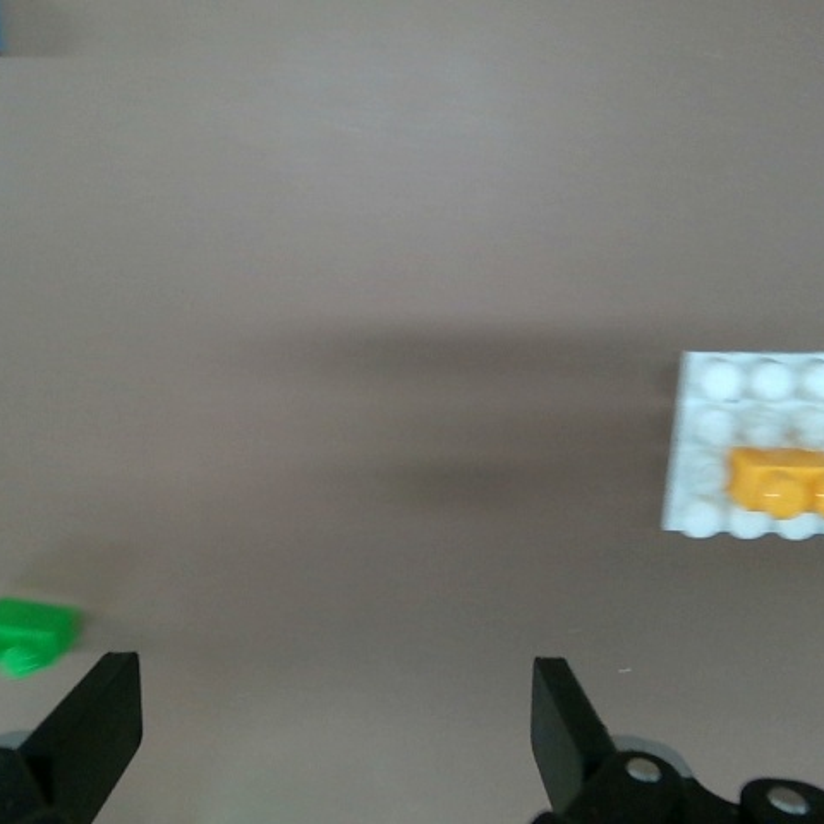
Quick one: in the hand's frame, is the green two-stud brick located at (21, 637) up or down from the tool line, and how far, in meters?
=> Down by 0.124 m.
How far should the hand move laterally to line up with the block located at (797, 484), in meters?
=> Right by 0.256 m.
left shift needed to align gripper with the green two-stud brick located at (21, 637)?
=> Yep.
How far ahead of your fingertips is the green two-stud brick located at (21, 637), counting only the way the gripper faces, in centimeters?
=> 30.7 cm.
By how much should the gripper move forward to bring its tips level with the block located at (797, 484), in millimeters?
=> 228 mm.
